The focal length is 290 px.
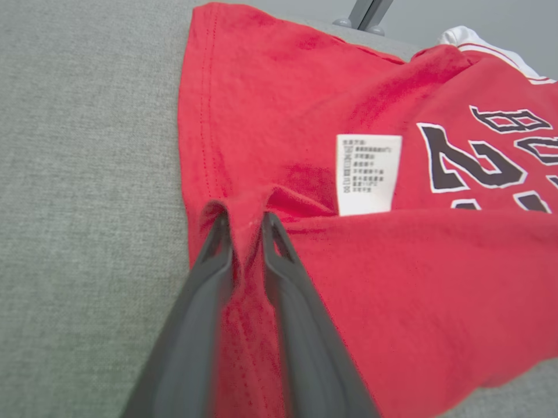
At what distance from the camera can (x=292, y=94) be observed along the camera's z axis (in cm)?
17.7

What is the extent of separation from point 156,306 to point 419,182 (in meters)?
0.148

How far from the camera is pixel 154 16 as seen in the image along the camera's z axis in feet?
0.625

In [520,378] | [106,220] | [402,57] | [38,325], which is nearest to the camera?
[38,325]

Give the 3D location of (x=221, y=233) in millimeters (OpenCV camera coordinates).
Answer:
(-18, 8, 89)

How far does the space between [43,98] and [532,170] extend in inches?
11.78

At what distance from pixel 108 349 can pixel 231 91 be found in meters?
0.140

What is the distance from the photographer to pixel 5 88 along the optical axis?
126mm

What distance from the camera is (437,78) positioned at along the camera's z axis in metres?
0.223

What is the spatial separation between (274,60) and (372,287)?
0.507 feet

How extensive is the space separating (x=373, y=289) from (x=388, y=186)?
1.75 inches

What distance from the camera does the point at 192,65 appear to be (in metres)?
0.163

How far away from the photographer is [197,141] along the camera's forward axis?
0.137 meters

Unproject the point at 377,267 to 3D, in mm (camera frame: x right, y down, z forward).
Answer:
(43, 26, 129)

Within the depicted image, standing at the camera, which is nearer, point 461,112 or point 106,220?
point 106,220

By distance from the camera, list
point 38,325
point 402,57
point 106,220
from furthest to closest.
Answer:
1. point 402,57
2. point 106,220
3. point 38,325

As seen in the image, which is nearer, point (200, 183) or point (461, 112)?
point (200, 183)

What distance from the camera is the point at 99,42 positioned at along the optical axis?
16.0 centimetres

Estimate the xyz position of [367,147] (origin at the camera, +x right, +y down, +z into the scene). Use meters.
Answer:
(0.035, -0.025, 0.116)

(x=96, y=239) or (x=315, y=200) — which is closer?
(x=96, y=239)

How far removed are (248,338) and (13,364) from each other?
0.077m

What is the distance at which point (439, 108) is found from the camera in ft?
0.656

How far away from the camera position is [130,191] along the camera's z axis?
0.390 feet
